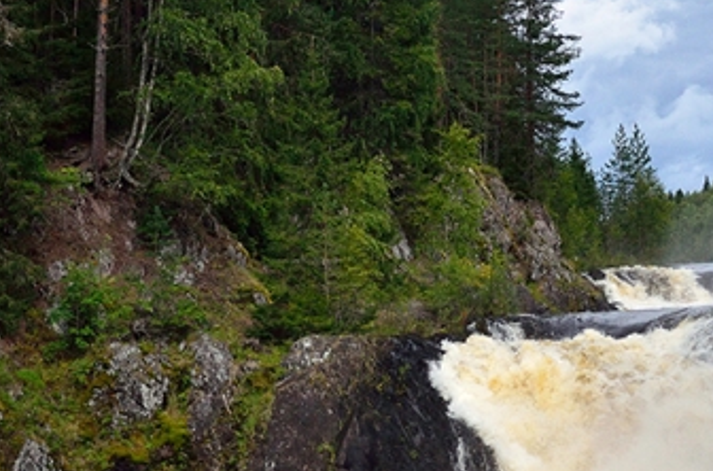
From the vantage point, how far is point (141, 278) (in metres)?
25.2

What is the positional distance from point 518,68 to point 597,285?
1167 cm

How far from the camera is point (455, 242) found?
127 ft

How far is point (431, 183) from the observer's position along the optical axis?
39865 mm

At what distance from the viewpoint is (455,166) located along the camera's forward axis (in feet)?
132

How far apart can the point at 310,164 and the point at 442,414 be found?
11.1m

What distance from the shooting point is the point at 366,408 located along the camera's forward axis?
22764 millimetres

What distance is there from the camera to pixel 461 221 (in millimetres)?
39440

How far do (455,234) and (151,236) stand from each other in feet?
49.1

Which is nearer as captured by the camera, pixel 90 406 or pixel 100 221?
pixel 90 406

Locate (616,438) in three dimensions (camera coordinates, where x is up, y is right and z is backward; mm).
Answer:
(-4284, 5457, -24195)

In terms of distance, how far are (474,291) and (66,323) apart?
11.6 meters

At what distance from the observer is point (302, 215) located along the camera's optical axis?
30.2 m

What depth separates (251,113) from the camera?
2843 centimetres

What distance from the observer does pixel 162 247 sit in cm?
2651

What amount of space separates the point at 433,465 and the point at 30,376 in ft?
26.5

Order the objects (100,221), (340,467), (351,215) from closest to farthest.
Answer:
(340,467) < (100,221) < (351,215)

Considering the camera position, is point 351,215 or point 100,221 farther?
point 351,215

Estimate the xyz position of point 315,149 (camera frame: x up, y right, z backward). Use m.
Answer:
(2.47, -1.22, -33.25)

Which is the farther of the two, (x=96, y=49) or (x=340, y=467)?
(x=96, y=49)

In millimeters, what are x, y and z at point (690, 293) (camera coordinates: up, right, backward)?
(-2551, 14293, -49853)

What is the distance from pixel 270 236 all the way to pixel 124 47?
6100 mm

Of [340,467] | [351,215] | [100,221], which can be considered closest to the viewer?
[340,467]
